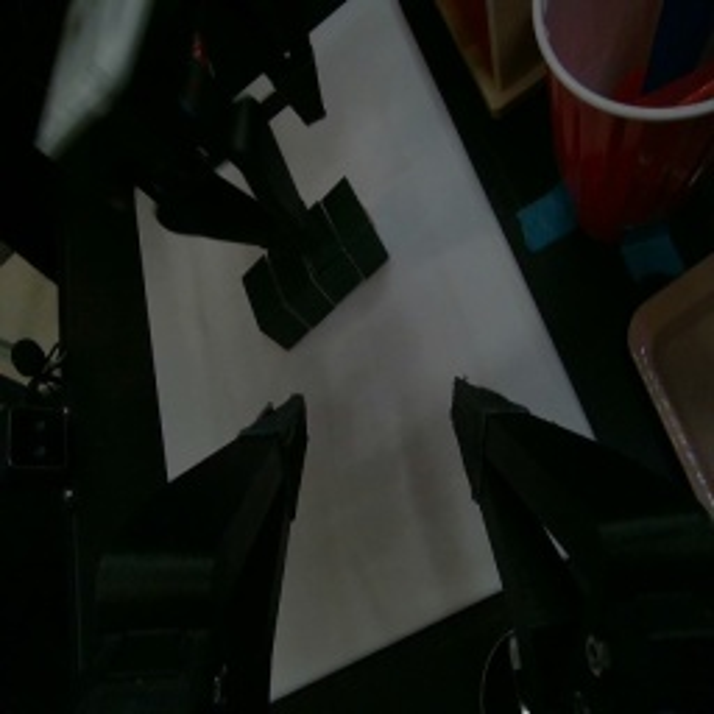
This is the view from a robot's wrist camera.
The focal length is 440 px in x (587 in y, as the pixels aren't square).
For this image, determine the depth of the spot at <168, 536>. No need to be exact.
75 mm
depth from camera for the spot at <350, 207>
No need to be exact.
282 mm
Give me the range from the camera to the spot at <96, 310>. No need to be exact.
427 mm
Please report the distance between the lens and the spot at <430, 503>. No need to be exact.
253 mm
depth of the spot at <500, 617>
No need to be exact.
224 mm
Tell me which of the spot at <90, 626> and the spot at <419, 324> sits nearer to the lens.
the spot at <419, 324>
Estimate, in the real 3D scene, the distance from the spot at <168, 536> to the spot at <419, 324>. No need to be exact.
225 mm
